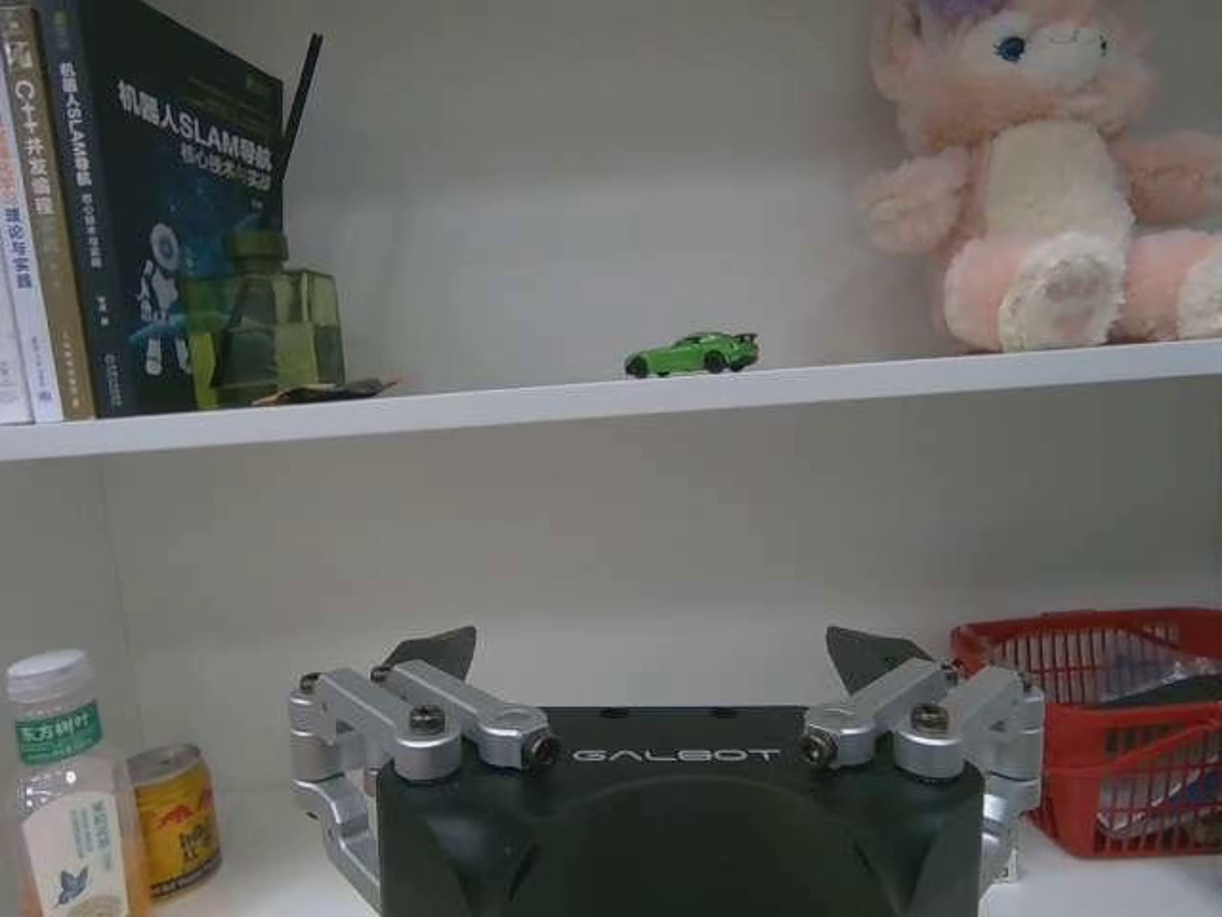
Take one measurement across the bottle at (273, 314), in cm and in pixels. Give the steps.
Actual size ≈ 9.8 cm
Opposite edges: (187, 327), (336, 305)
Size in the image = √((336 − 187)² + (327 − 305)²) = 151 px
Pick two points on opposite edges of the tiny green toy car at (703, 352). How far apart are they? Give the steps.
Actual size ≈ 7.8 cm
Opposite edges: (628, 358), (758, 349)
Size in the image = √((758 − 628)² + (358 − 349)²) = 130 px
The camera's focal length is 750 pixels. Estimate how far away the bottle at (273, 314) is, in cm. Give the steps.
Distance from the camera = focal length × actual size ÷ size in the image = 750 × 9.8 ÷ 151 = 48.7 cm
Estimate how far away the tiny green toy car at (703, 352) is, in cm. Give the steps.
Distance from the camera = focal length × actual size ÷ size in the image = 750 × 7.8 ÷ 130 = 45.0 cm
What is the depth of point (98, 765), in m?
0.458
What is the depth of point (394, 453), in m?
0.641
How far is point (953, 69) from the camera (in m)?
0.507
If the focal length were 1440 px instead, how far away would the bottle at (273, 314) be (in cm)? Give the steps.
Distance from the camera = focal length × actual size ÷ size in the image = 1440 × 9.8 ÷ 151 = 93.5 cm
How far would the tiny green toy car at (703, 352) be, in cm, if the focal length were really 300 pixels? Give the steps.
Distance from the camera = focal length × actual size ÷ size in the image = 300 × 7.8 ÷ 130 = 18.0 cm
